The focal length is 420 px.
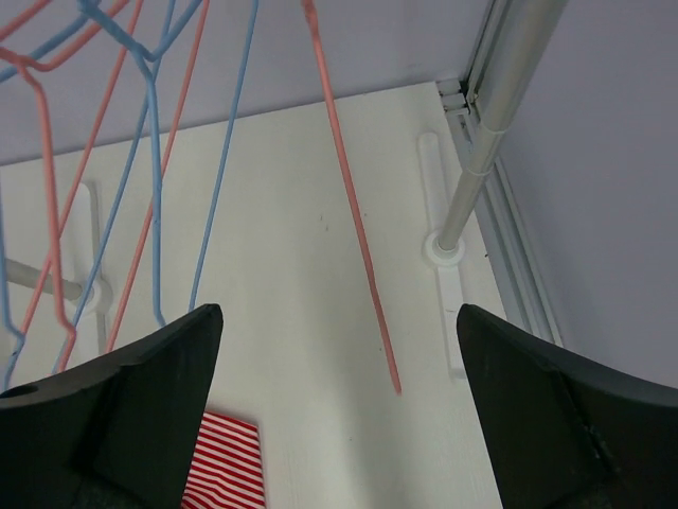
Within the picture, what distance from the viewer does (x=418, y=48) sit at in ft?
2.043

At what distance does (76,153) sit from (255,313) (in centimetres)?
42.1

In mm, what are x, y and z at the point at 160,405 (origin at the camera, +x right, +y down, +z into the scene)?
(-44, 35, 100)

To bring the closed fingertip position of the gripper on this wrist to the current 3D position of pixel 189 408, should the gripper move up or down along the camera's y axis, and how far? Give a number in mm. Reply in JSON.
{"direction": "down", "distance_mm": 23}

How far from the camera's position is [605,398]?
0.218ft

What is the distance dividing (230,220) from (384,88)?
33.6 cm

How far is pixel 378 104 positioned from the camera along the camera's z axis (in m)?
0.683

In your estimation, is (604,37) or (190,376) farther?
(604,37)

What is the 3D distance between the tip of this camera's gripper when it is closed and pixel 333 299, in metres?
0.444

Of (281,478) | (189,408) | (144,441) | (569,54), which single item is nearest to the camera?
(144,441)

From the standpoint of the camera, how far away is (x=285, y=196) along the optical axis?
0.642 m

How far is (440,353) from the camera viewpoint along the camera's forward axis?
56.1 cm

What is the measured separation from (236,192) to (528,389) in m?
0.608

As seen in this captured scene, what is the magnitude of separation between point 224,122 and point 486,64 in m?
0.434

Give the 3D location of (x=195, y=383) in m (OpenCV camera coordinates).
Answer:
(-0.044, 0.037, 0.123)

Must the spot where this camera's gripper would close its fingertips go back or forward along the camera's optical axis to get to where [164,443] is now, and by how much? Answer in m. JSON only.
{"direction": "back", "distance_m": 0.047}

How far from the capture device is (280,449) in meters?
0.537

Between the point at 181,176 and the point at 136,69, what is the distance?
165 mm

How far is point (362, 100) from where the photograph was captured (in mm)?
687

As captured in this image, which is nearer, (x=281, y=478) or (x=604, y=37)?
(x=604, y=37)

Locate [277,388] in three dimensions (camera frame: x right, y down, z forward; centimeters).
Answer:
(-8.9, 17.4, 55.9)

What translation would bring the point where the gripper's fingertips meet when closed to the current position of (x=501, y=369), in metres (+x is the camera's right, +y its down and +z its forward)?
(0.043, 0.010, -0.040)

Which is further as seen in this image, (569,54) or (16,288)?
(16,288)

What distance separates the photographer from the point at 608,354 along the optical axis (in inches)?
19.58

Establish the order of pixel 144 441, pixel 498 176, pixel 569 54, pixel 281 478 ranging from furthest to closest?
pixel 498 176, pixel 281 478, pixel 569 54, pixel 144 441

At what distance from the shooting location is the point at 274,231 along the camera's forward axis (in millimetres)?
626

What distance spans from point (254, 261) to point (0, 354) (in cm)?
38.9
